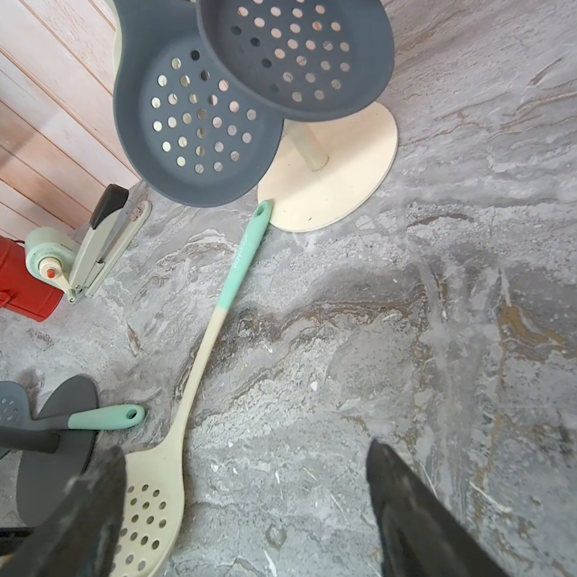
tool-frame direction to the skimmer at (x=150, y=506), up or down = Down
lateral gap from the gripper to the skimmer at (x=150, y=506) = Left by 80 millimeters
